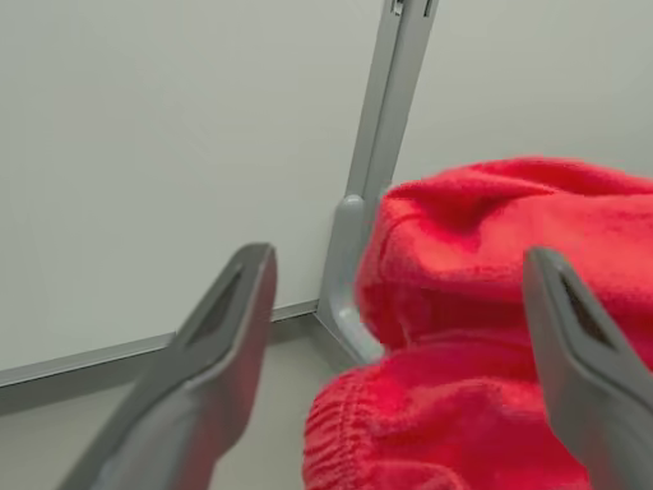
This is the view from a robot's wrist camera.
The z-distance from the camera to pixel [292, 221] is 75cm.
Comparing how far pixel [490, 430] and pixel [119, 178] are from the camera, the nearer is pixel [490, 430].
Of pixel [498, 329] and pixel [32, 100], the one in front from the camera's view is pixel [498, 329].
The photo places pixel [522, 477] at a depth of 11cm.
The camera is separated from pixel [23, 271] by 60cm.
